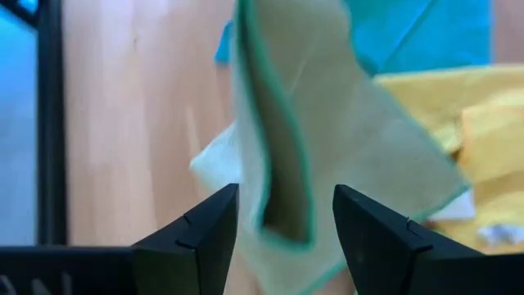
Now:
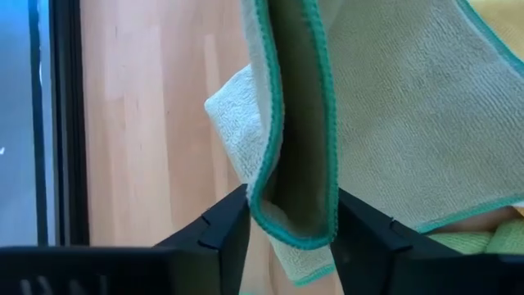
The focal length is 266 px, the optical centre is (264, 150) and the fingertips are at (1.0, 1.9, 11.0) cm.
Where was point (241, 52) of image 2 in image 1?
[218, 121]
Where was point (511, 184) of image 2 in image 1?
[430, 200]
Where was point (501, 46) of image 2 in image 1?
[400, 113]
